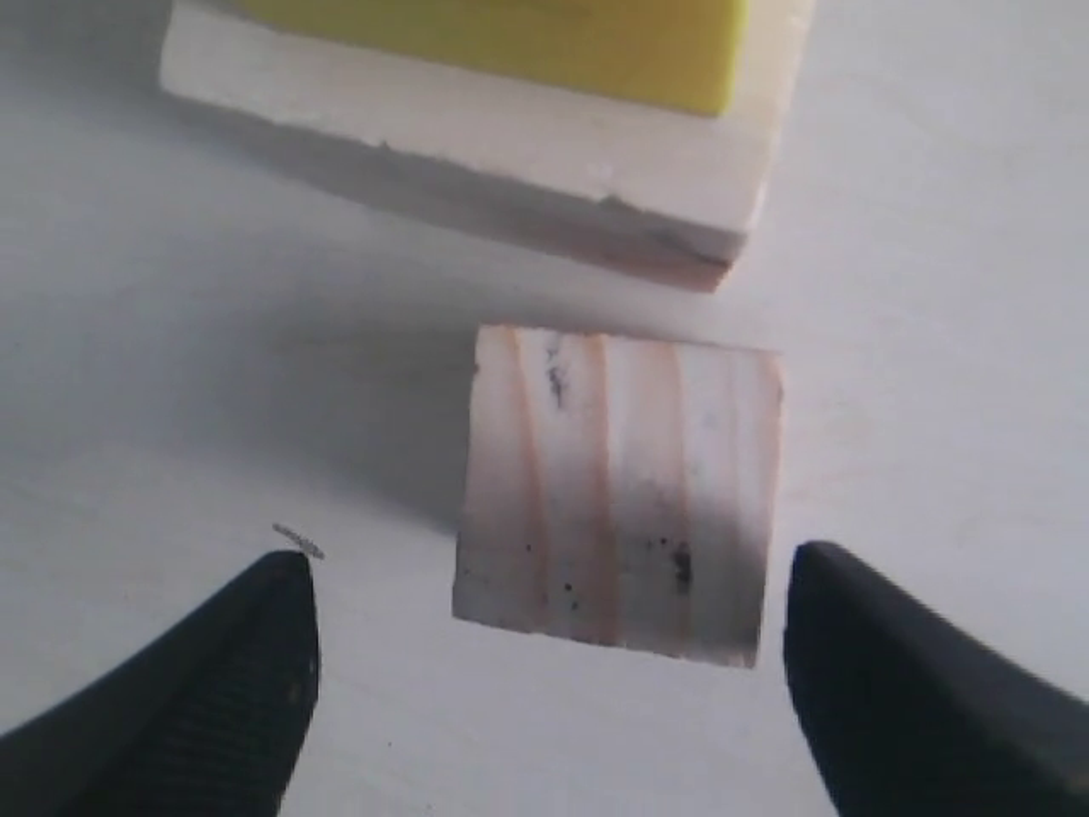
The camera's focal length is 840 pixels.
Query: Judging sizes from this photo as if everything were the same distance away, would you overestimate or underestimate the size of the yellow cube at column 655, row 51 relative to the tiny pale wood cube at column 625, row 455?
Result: overestimate
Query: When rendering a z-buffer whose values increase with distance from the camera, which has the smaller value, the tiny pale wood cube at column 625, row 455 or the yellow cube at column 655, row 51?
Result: the yellow cube
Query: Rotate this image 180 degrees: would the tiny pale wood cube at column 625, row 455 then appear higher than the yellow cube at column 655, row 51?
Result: yes
